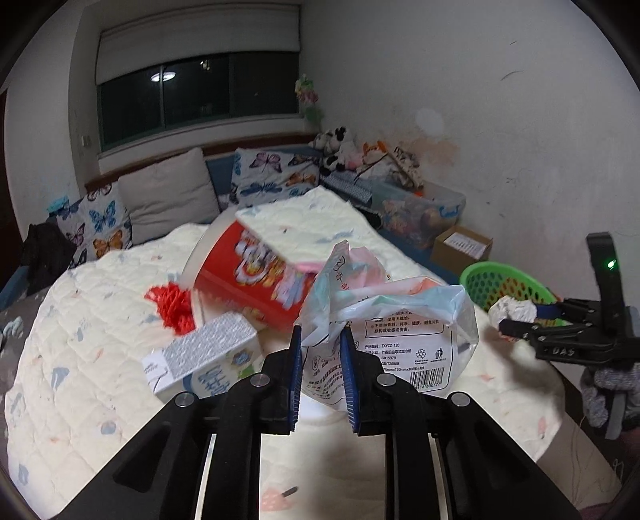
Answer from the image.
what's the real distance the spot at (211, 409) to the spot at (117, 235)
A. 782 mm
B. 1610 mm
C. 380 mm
B

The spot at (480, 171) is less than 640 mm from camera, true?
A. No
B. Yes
A

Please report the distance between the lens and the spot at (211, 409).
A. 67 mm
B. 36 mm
A

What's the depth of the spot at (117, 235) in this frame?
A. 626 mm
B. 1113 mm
B

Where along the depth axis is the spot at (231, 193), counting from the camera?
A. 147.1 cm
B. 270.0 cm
A

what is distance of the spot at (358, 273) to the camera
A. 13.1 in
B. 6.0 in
B

